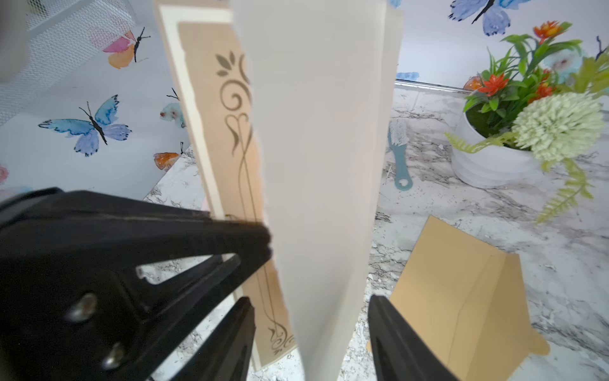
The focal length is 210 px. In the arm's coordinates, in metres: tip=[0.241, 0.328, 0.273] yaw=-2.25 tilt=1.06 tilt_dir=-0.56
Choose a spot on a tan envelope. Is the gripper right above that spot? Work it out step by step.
Tan envelope: at (462, 297)
Spot straight below the gripper: (343, 332)
Offset right in the picture ≈ 0.171 m
Offset up in the picture ≈ 0.040 m
Picture right, in the arm's axes = (cos(yaw), sin(yaw)) = (cos(-2.25), sin(-2.25)) = (-0.628, -0.778)
Picture up, in the arm's axes = (-sin(yaw), cos(yaw)) = (0.778, -0.628)
Move = offset right × picture right + offset up × picture up = 0.171 × (-0.628, -0.778) + 0.040 × (0.778, -0.628) = (-0.076, -0.158) m
Target = tip + move = (0.241, 0.328) + (-0.076, -0.158) = (0.165, 0.170) m
Length of the move = √((-0.076)² + (-0.158)²) = 0.175 m
Lined up (within 0.02 m)? 0.175 ≥ 0.02, so no
